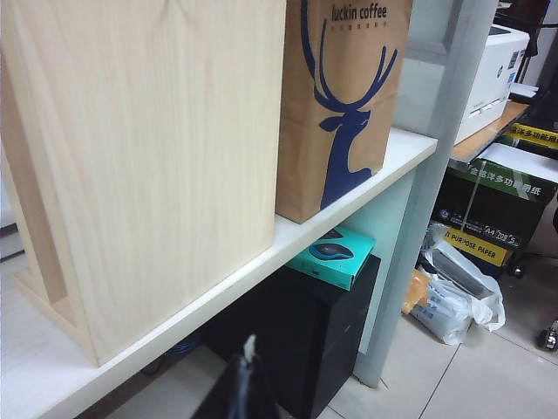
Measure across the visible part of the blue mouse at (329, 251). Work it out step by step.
Physical span ≈ 9.1 cm
Opposite edges: (309, 251), (350, 251)
Span in pixels = 350 - 309 = 41 px
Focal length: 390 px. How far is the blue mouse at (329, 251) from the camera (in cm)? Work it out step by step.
Distance = focal length * physical span / span in pixels = 390 * 9.1 / 41 = 86.6 cm
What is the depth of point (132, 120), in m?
0.23
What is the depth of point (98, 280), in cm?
25.1
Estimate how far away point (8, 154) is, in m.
0.24
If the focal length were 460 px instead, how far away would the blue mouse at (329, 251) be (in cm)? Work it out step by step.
Distance = focal length * physical span / span in pixels = 460 * 9.1 / 41 = 102.1 cm
